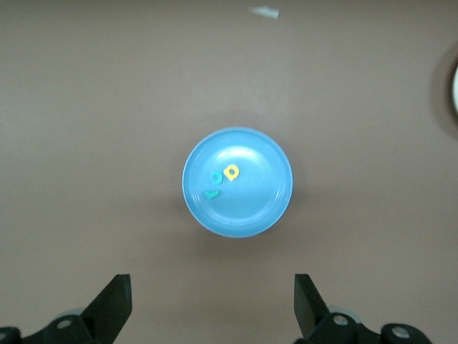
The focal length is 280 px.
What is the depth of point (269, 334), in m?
0.551
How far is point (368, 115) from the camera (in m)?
0.498
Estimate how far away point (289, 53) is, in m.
0.490
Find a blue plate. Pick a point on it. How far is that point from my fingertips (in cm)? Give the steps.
Where the fingertips would meet: pixel (213, 280), depth ≈ 16.4 cm
Blue plate: pixel (244, 206), depth ≈ 51.6 cm
Forward = object depth − fingertip depth = 51.6 − 16.4 = 35.2 cm
Right of the fingertips ≈ 3.5 cm
Down from the fingertips ≈ -0.5 cm
Distance = √(forward² + right² + down²) = √(35.2² + 3.5² + (-0.5)²) = 35.4 cm
